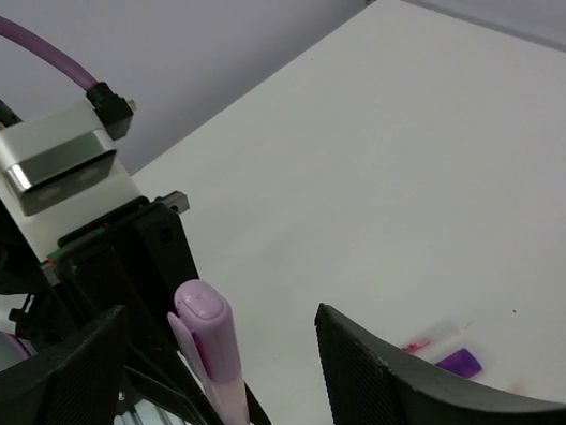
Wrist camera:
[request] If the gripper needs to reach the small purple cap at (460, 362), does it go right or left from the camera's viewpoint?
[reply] right
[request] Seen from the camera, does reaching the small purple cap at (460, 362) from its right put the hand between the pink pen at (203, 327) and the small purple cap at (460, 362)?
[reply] no
